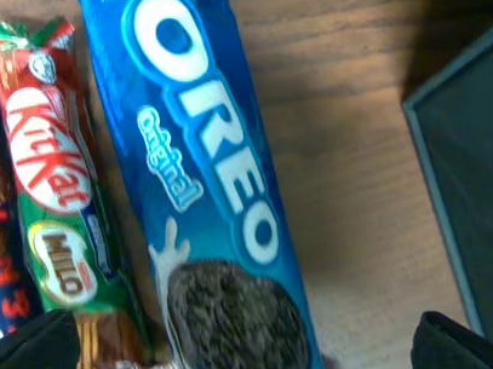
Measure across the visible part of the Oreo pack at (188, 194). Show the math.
Actual size ≈ 4.3 cm
Edge pixels: (134, 208), (274, 173)
Size in the image = √((274 − 134)² + (208 − 173)²) = 144 px
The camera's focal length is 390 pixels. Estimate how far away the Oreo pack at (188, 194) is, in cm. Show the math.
Depth = focal length × actual size ÷ size in the image = 390 × 4.3 ÷ 144 = 11.6 cm
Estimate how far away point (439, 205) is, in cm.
14.8
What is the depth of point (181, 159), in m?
0.109
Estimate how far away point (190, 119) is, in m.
0.111
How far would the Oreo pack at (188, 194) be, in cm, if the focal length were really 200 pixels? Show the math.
Depth = focal length × actual size ÷ size in the image = 200 × 4.3 ÷ 144 = 6.0 cm
